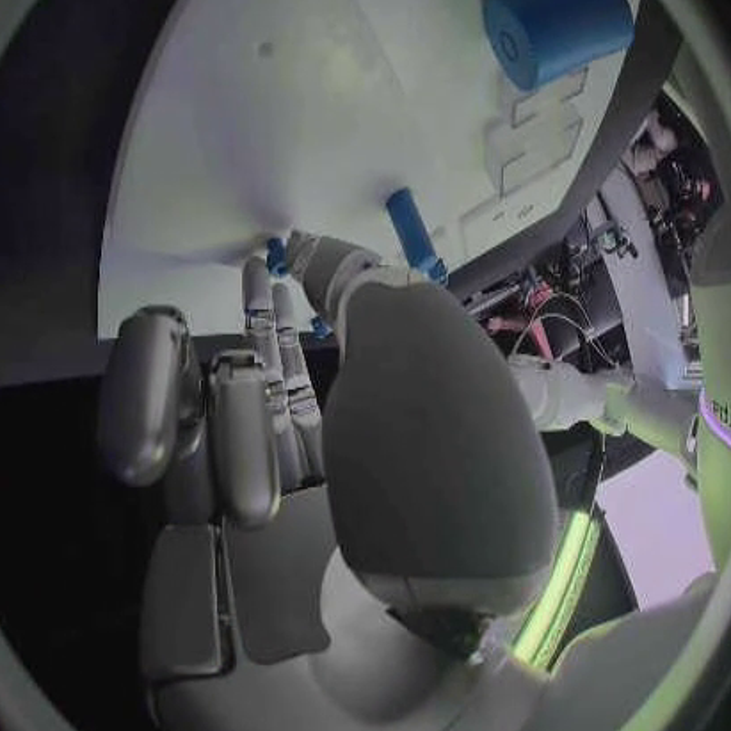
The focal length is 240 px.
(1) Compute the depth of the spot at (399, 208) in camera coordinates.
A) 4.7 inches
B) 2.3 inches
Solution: A
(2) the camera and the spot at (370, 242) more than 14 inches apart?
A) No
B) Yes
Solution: A
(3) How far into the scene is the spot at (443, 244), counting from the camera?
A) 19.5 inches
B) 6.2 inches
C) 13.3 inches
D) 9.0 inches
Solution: D
